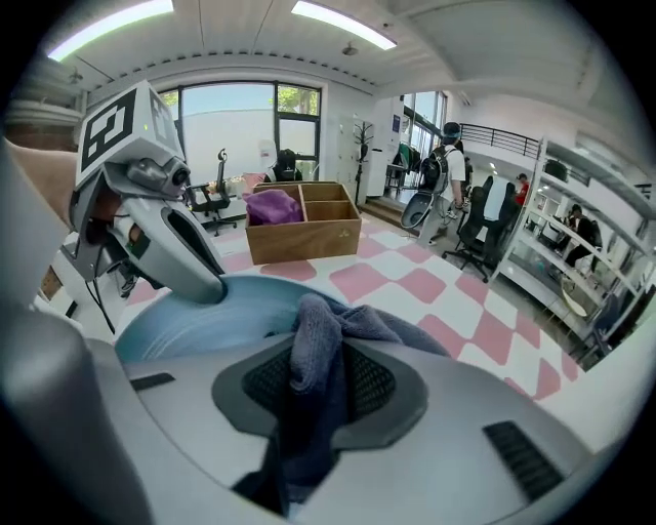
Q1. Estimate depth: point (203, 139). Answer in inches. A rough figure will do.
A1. 70 inches

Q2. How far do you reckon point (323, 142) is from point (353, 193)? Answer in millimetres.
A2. 1223 millimetres

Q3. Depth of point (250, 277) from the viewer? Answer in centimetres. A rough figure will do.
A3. 12 centimetres

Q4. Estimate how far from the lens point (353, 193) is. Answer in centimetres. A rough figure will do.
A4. 301 centimetres

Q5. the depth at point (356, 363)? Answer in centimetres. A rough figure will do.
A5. 8 centimetres

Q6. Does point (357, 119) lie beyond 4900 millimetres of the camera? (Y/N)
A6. N

